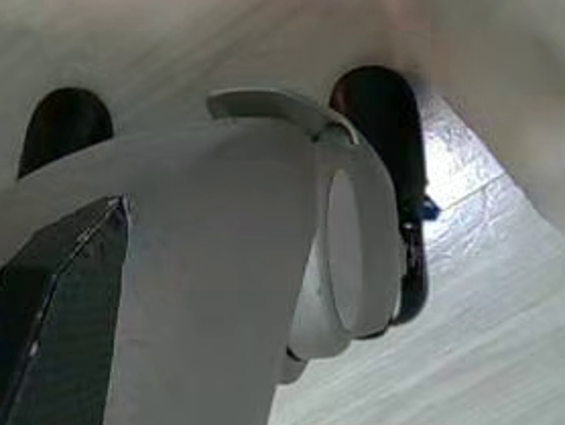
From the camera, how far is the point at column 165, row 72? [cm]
~62.0 centimetres
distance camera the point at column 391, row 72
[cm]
~58.8 centimetres
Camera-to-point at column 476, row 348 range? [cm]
~63.3 centimetres
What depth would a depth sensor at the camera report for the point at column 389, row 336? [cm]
~64.4 centimetres
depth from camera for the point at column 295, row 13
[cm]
~59.6 centimetres
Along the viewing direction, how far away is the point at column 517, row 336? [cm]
~62.6 centimetres
